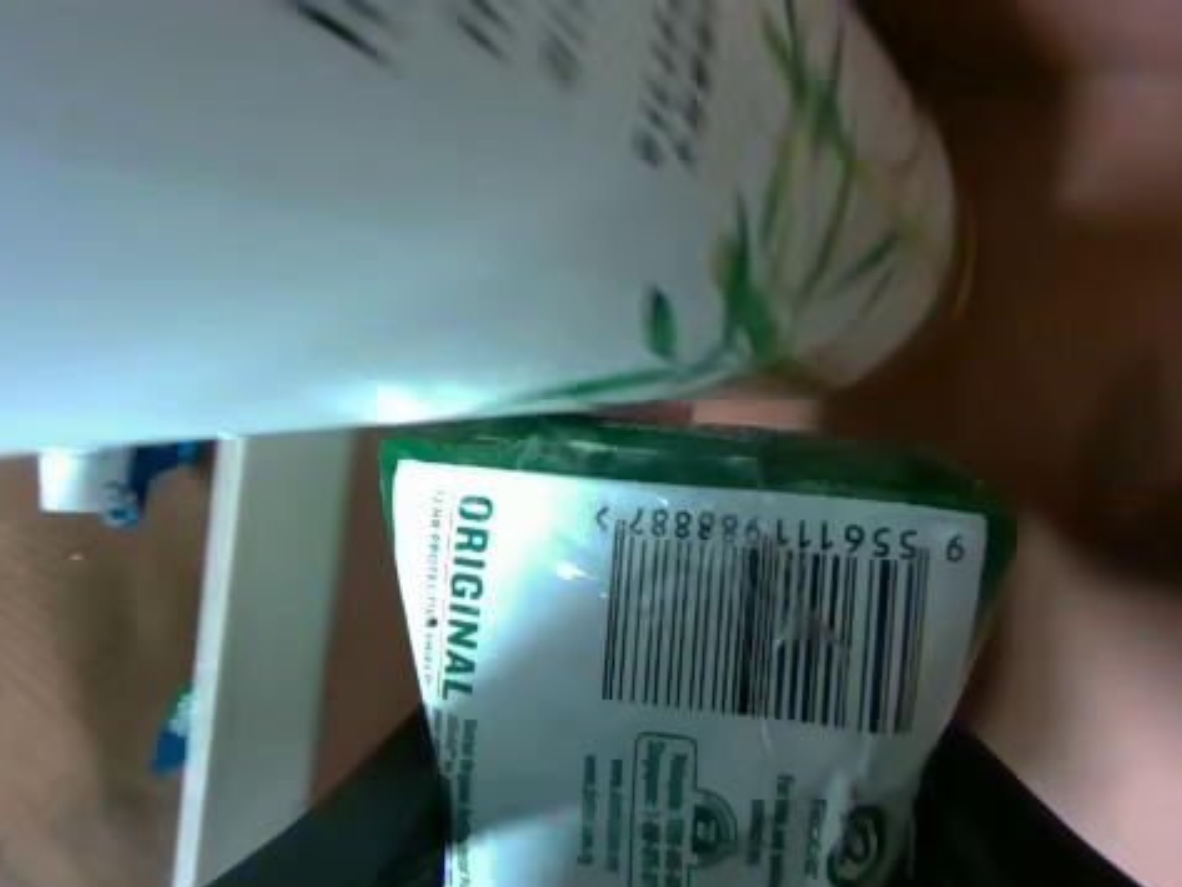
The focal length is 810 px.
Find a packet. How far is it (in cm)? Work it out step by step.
Location: (700, 595)
Opposite edges: (416, 658), (970, 658)
Size in pixels = 970 - 416 = 554 px
Real size ≈ 4.6 cm
Distance = focal length · real size / size in pixels = 810 · 4.6 / 554 = 6.7 cm
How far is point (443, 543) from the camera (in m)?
0.066
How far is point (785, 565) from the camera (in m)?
0.065
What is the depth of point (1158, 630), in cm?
11.8
